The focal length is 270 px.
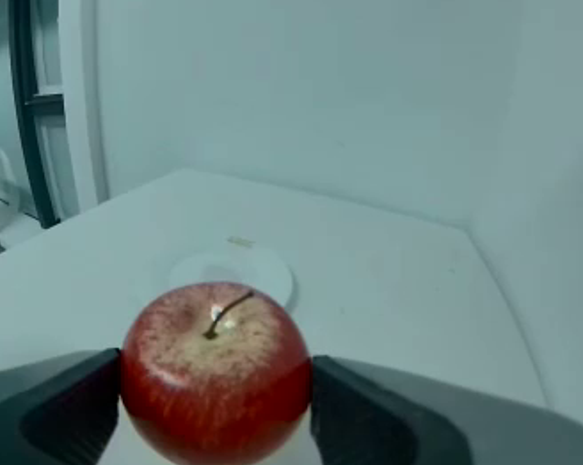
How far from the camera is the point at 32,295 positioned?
185 millimetres

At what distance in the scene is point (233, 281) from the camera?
0.273m

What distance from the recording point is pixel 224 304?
0.098m

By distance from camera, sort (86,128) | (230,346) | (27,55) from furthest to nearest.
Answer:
1. (27,55)
2. (86,128)
3. (230,346)

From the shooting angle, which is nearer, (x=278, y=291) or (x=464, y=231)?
(x=278, y=291)

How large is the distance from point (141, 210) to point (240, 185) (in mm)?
209

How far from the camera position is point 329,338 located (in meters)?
0.238

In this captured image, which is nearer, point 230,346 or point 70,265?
point 230,346

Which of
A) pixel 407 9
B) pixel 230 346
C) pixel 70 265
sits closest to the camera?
pixel 230 346

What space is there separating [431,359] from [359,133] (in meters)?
0.389

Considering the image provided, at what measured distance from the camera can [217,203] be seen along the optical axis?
0.434 meters

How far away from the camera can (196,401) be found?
0.069 m

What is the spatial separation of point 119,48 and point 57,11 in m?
0.941

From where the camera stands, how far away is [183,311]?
0.091 m

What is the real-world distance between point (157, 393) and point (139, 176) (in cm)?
73.1

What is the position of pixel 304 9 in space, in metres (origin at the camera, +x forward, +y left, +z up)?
(0.406, -0.047, 0.396)

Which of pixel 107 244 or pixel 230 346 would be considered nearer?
pixel 230 346

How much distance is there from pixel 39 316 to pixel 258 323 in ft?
0.753

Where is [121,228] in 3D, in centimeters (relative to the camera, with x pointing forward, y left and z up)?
(32.0, 23.2, 0.5)

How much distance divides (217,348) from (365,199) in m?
0.500

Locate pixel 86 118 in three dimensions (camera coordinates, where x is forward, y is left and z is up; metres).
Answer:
(0.565, 0.558, 0.329)

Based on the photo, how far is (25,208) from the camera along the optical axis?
1.423 metres

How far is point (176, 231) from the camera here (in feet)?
1.111
